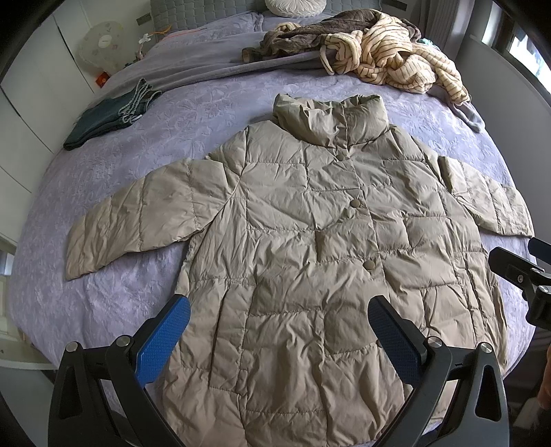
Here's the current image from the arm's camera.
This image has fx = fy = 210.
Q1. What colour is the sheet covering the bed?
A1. The sheet is a greyish lavender colour.

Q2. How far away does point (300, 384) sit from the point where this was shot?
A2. Around 18.9 cm

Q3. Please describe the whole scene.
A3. A quilted jacket with a high collar is spread out on a bed, with its sleeves stretched to either side. Folded dark fabric lies to the left and a bundle of brown and tan cloth sits at the far end of the bed. Black gripper parts with blue pads reach in from the bottom, and another black mechanical part shows at the right edge.

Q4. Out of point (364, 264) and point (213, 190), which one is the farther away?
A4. Point (213, 190)

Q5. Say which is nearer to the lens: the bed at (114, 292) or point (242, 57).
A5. The bed at (114, 292)

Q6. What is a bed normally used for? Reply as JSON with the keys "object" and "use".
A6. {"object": "bed", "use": "sleeping or resting on"}

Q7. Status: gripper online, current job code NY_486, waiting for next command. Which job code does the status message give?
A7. Job code NY_486.

